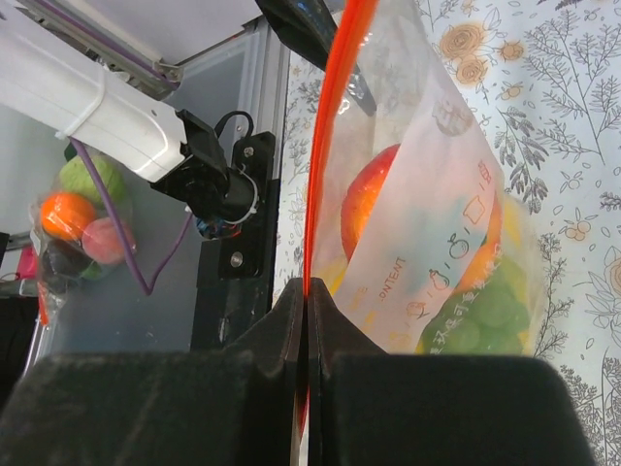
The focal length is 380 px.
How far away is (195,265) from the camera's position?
534 mm

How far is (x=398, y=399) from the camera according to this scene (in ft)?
0.10

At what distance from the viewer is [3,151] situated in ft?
2.79

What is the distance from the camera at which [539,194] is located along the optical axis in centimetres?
32.1

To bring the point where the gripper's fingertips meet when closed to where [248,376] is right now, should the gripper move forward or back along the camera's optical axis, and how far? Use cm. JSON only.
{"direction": "back", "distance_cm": 11.4}

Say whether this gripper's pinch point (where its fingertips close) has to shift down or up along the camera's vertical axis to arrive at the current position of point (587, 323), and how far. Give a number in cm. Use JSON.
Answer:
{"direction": "down", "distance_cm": 4.5}

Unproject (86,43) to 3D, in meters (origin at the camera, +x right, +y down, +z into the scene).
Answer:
(-0.364, -0.315, 0.613)

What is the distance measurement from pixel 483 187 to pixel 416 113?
0.153 ft

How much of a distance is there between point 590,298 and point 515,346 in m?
0.07

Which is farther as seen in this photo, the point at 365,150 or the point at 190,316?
the point at 190,316

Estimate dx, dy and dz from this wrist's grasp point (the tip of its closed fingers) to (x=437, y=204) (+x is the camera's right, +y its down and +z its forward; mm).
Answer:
(52, -32, 4)

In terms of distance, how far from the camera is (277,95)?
535 mm

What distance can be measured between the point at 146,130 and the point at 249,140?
0.20 metres

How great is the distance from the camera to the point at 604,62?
32.0cm

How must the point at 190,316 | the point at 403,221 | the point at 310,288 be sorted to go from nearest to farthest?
the point at 310,288 → the point at 403,221 → the point at 190,316

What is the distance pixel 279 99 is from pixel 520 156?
0.32 metres

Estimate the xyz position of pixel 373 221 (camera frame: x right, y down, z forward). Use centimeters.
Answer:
(2.3, -0.6, 14.0)

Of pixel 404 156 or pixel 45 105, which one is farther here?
pixel 45 105

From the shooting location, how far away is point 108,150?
1.116 feet

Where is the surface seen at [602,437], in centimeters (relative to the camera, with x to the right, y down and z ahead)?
(20.1, 13.8, 26.1)

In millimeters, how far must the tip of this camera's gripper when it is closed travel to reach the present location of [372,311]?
27

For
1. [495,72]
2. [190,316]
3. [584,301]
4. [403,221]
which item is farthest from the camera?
[190,316]

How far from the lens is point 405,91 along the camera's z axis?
0.14 meters

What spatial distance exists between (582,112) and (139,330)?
0.60 m

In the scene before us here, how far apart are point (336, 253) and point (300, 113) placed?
396 mm

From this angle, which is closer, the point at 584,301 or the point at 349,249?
the point at 349,249

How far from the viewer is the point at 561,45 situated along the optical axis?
343 millimetres
